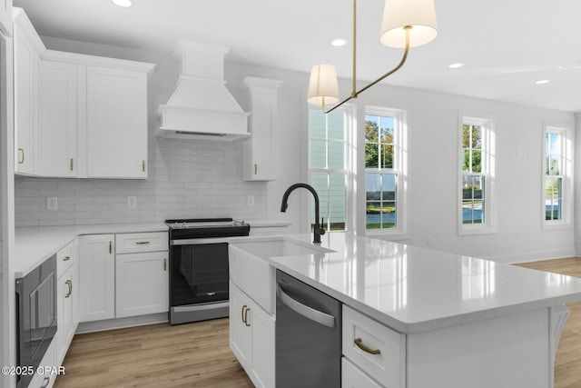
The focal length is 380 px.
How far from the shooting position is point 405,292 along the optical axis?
1172 millimetres

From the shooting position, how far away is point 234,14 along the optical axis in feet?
10.4

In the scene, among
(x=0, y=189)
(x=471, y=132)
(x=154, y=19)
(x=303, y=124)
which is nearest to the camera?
(x=0, y=189)

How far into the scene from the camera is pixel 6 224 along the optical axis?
150cm

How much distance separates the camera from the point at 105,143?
3439 mm

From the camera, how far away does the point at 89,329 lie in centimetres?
327

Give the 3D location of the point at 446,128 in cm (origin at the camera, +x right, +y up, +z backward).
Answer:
(238, 100, -576)

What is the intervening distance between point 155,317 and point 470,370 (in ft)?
10.1

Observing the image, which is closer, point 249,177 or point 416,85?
point 249,177

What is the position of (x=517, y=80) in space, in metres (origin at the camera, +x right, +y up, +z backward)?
(3.06, 1.53, -5.07)

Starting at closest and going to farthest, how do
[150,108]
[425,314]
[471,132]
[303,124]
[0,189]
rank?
[425,314], [0,189], [150,108], [303,124], [471,132]

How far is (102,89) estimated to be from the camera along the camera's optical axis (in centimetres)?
341

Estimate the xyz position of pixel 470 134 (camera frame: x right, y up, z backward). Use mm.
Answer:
(2959, 969, -6180)

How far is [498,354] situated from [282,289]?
0.87 meters

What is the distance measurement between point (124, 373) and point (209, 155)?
2.36m

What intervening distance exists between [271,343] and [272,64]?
3436mm

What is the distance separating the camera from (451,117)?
581 cm

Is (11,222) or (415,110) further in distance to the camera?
(415,110)

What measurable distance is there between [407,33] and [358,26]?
1963mm

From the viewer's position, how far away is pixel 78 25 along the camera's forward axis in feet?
11.1

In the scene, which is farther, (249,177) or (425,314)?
(249,177)

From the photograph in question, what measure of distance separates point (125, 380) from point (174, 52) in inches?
119

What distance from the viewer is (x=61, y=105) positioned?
327 cm
